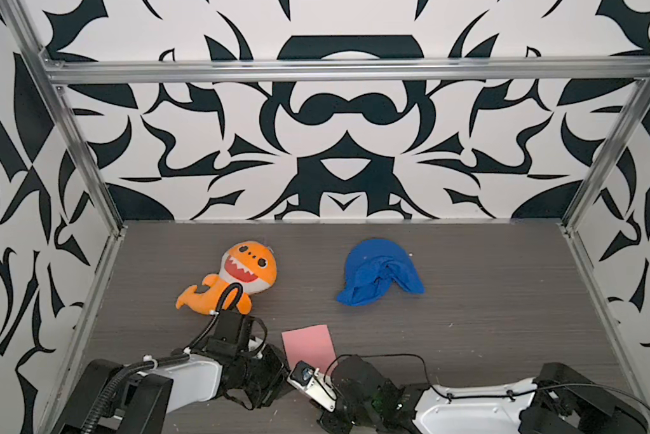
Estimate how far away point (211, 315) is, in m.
0.796
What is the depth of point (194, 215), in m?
1.284
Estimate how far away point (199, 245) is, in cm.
126.4
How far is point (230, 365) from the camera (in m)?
0.736
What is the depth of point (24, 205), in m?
0.920
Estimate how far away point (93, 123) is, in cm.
105.5
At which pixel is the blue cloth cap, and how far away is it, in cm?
(371, 268), 106.5 cm
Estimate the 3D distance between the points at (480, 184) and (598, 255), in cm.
34.0
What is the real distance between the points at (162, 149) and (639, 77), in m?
1.033
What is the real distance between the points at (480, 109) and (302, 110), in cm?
38.8
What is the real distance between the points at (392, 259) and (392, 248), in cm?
14.4
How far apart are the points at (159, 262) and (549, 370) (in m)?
0.955
